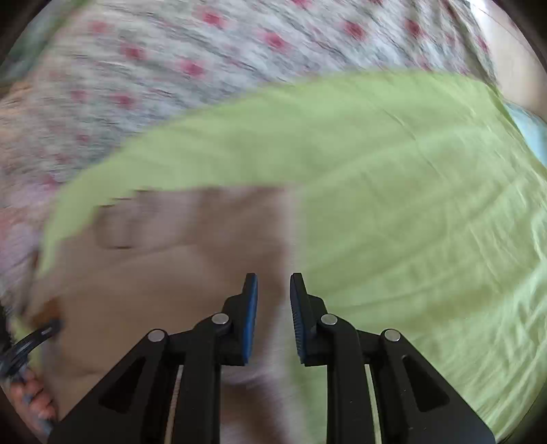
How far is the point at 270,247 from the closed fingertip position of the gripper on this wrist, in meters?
0.050

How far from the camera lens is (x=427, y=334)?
101 millimetres

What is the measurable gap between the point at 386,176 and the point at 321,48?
272 millimetres

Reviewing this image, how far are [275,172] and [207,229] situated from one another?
99 millimetres

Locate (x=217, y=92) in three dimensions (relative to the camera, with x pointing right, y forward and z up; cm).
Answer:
(-9.4, 30.8, 23.3)

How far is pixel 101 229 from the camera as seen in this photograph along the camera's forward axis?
0.255m

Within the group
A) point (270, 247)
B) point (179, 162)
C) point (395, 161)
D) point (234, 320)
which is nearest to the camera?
point (234, 320)

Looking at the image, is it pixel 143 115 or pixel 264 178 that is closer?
pixel 264 178

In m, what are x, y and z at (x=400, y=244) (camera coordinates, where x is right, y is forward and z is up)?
(0.107, 0.149, -0.017)

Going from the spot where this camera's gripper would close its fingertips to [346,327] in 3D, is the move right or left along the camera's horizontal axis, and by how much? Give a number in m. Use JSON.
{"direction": "right", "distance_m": 0.028}

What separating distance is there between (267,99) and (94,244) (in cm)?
35.8

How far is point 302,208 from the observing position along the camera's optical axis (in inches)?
8.01

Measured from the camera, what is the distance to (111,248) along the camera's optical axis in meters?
0.238

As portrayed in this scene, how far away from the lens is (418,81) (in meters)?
0.242

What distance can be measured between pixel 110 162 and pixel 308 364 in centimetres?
49.6

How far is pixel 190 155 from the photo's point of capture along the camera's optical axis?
28.8 centimetres

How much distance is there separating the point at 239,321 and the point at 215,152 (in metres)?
0.252

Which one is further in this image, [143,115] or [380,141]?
[143,115]

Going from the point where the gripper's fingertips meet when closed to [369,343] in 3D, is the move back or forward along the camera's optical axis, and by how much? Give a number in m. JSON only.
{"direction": "back", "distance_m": 0.066}

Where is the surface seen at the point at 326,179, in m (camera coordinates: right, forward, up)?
(0.058, 0.210, 0.046)

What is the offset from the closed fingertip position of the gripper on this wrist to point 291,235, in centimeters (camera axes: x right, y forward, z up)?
(1.6, 4.9, 2.7)

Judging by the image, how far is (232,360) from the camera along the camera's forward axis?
0.209ft

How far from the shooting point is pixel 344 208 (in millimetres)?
187

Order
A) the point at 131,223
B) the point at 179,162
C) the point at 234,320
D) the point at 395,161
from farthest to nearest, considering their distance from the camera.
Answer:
the point at 179,162 → the point at 131,223 → the point at 395,161 → the point at 234,320

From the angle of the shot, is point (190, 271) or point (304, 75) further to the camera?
point (304, 75)

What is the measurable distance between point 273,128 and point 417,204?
20.3 cm

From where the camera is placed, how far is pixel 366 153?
0.213 m
